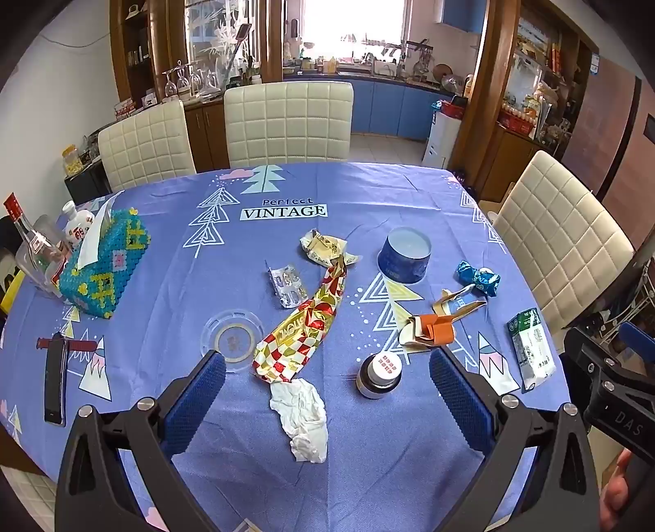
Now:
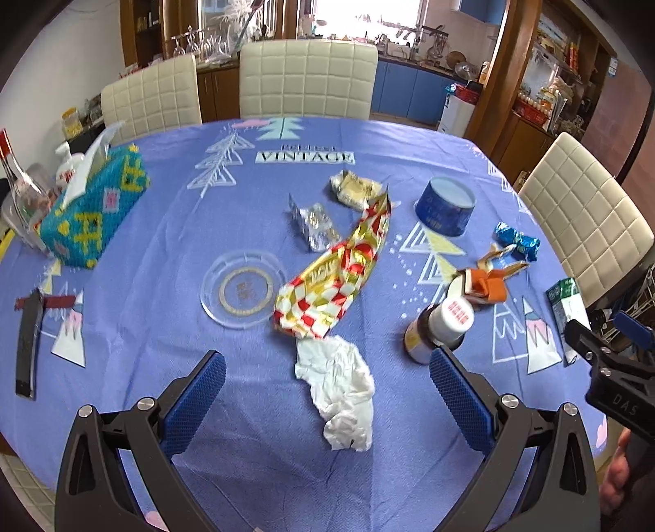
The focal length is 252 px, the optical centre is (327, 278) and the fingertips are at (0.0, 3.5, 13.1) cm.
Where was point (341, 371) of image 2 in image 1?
[304, 405]
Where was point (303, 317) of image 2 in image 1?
[275, 365]
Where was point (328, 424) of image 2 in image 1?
[291, 443]
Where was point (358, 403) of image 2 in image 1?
[314, 428]
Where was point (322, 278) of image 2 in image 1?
[291, 333]
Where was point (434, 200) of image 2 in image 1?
[391, 254]
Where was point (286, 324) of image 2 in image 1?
[261, 372]
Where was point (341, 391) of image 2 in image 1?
[304, 419]
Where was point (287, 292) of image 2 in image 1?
[262, 347]
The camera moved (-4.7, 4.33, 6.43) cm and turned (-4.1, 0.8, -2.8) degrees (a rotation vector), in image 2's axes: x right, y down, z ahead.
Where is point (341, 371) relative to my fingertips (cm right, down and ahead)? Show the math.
In image 1: (304, 405)
Lens distortion: too large to triangulate
Estimated depth ≈ 19.1 cm
Right of the camera ≈ 1.2 cm
Down from the camera ≈ 7.4 cm
From the fingertips = (right, down, depth) - fingertips = (1.2, 7.4, 19.1) - (0.0, 3.5, 13.1) = (1.2, 3.9, 6.0) cm
Between the fingers? no
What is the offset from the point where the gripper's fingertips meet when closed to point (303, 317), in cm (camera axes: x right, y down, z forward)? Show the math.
In image 1: (275, 365)
Lens distortion: too large to triangulate
Estimated depth ≈ 21.6 cm
Right of the camera = (x - centre x) × depth / focal length = (303 - 327) × 21.6 / 252 = -2.1 cm
Down from the camera = (y - centre y) × depth / focal length = (317 - 278) × 21.6 / 252 = 3.3 cm
From the fingertips = (right, down, depth) - fingertips = (-2.1, 3.3, 21.6) - (0.0, 3.5, 13.1) = (-2.1, -0.2, 8.5) cm
Between the fingers? no
